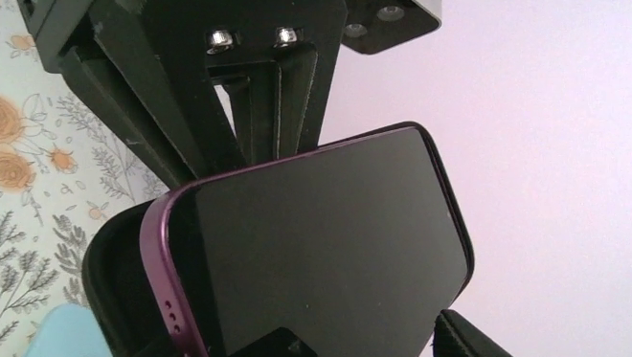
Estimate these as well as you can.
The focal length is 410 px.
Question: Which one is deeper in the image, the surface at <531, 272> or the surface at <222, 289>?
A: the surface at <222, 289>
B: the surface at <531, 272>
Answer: B

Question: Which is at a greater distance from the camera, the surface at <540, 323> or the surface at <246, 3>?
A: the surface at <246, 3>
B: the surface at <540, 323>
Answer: B

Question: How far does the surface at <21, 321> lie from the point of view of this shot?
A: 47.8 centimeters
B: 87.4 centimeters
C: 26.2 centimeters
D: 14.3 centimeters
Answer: C

